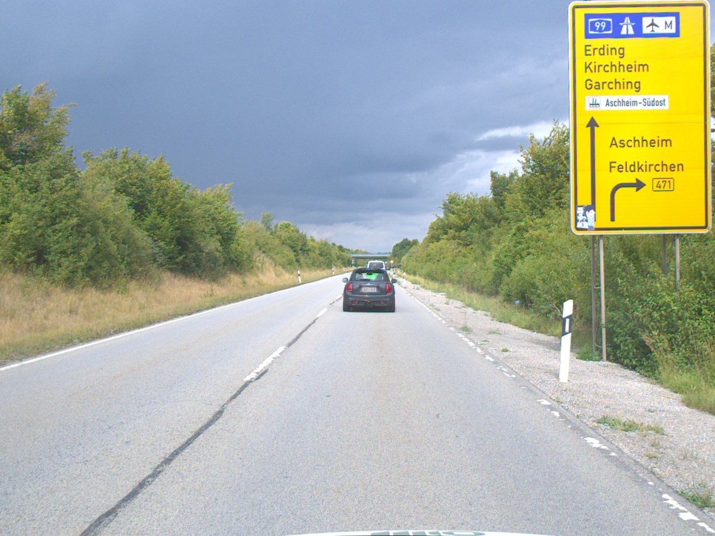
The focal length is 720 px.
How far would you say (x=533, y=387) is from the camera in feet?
29.6

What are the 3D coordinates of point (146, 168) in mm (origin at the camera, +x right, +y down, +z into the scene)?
(-10967, -4931, 38041)

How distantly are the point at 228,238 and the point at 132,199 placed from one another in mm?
14084

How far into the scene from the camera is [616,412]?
7628 mm

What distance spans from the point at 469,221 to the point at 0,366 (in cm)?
5083

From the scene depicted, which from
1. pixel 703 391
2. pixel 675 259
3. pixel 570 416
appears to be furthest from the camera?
pixel 675 259

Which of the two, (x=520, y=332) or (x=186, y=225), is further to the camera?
(x=186, y=225)

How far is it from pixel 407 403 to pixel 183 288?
2917cm

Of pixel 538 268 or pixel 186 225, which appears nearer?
pixel 538 268

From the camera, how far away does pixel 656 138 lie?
12.1 meters

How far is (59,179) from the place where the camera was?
24.6 meters

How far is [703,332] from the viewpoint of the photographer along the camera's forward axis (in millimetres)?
11479

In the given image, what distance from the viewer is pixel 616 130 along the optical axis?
12168mm

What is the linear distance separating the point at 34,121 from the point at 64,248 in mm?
4754

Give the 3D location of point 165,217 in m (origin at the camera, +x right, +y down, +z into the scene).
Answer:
(-9.67, -2.45, 36.85)

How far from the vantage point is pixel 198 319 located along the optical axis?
19.8 meters

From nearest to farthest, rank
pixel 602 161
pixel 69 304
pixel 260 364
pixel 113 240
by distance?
pixel 260 364
pixel 602 161
pixel 69 304
pixel 113 240

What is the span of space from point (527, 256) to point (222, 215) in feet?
84.5

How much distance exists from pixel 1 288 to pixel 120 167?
1858 centimetres

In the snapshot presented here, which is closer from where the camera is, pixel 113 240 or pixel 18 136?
pixel 18 136

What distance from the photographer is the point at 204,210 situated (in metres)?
44.3

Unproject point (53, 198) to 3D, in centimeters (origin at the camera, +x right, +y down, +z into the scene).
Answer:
(-999, -220, 2422)

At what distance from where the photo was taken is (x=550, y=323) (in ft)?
66.5
